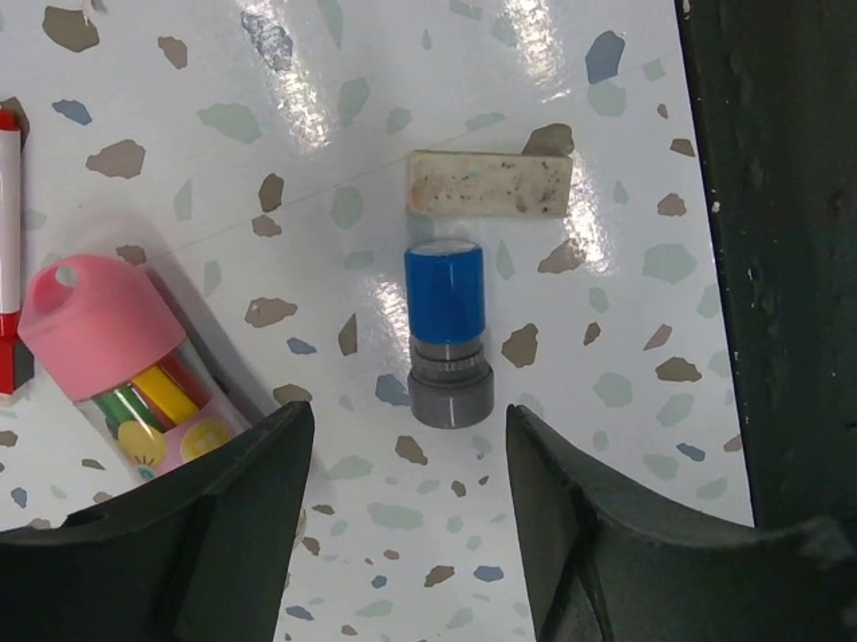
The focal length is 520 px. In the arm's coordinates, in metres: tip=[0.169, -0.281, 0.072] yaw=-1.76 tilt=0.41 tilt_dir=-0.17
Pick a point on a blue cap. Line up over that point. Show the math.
Blue cap: pixel (445, 274)
Spot straight below the gripper: (413, 338)
Error right in the image ≈ 0.011 m
Error up in the image ≈ 0.026 m
Image right, in the arm's axes = (cos(yaw), sin(yaw)) = (cos(-1.76), sin(-1.76)) = (-0.188, -0.982)
Image up, in the arm's axes = (-sin(yaw), cos(yaw)) = (0.982, -0.188)
Move = error right * image right + error up * image up = 0.011 * (-0.188, -0.982) + 0.026 * (0.982, -0.188) = (0.023, -0.016) m
Target = tip + move = (0.169, -0.281) + (0.023, -0.016) = (0.192, -0.297) m
Length of the move = sqrt(0.023^2 + (-0.016)^2) = 0.028 m
Lined up already (within 0.02 m)? 0.028 >= 0.02, so no
